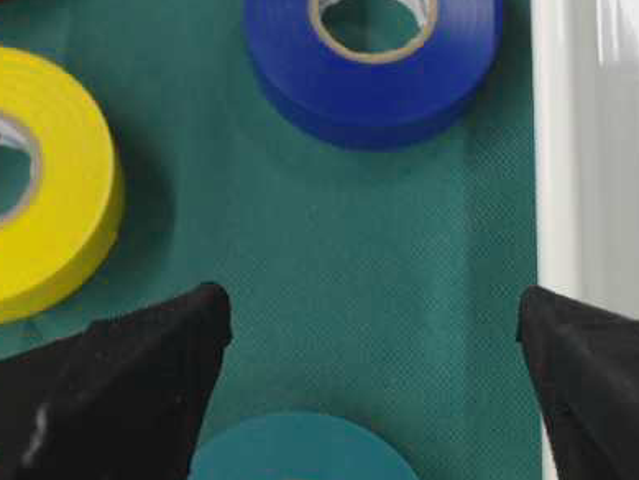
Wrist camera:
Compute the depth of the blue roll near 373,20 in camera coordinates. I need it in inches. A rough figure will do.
About 13 in.
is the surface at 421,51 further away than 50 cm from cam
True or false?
False.
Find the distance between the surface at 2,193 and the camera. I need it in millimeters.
The surface at 2,193 sits about 308 mm away.
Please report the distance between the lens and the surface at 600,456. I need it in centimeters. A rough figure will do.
Maybe 13 cm.
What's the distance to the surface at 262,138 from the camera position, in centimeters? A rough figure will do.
It's about 31 cm away.
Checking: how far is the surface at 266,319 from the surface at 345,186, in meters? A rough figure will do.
Around 0.05 m, point to point.
